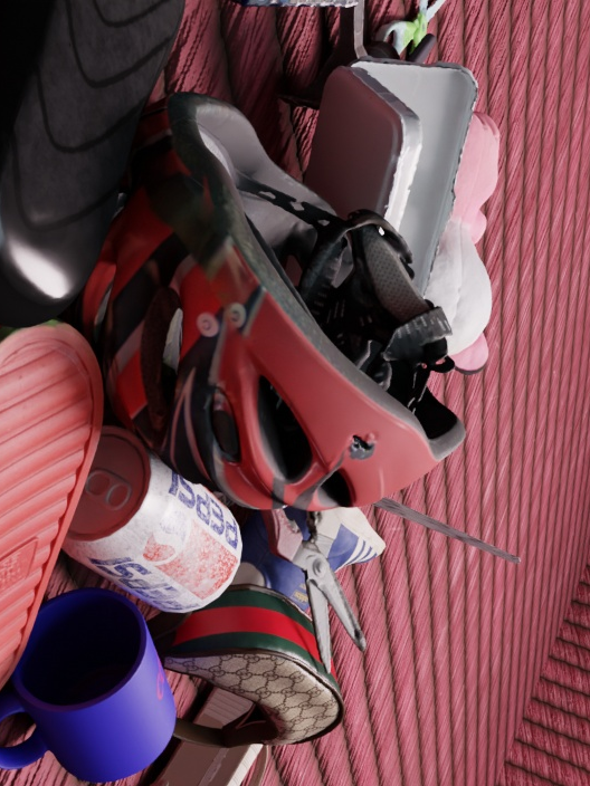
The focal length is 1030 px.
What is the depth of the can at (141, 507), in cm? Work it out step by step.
Edge pixels: (84, 485), (233, 577)
Physical size ≈ 10.2 cm
Size in the image = √((233 − 84)² + (577 − 485)²) = 175 px
Distance = focal length × physical size ÷ size in the image = 1030 × 10.2 ÷ 175 = 60.0 cm
